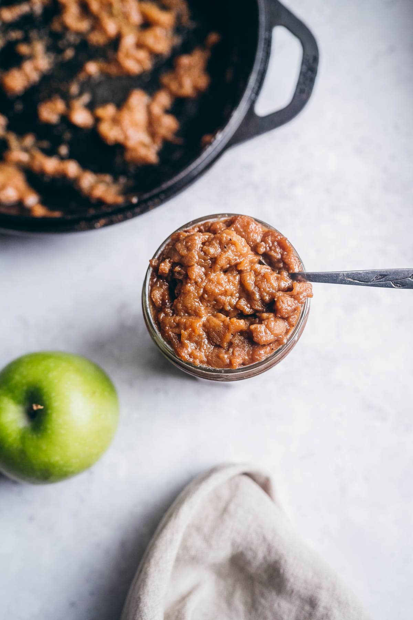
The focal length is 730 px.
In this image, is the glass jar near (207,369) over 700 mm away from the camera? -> No
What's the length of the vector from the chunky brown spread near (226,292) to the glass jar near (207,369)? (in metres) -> 0.040 m
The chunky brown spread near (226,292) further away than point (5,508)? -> No
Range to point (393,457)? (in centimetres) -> 48.0 cm
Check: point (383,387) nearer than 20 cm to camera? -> No
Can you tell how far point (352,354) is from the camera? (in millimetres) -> 482 mm
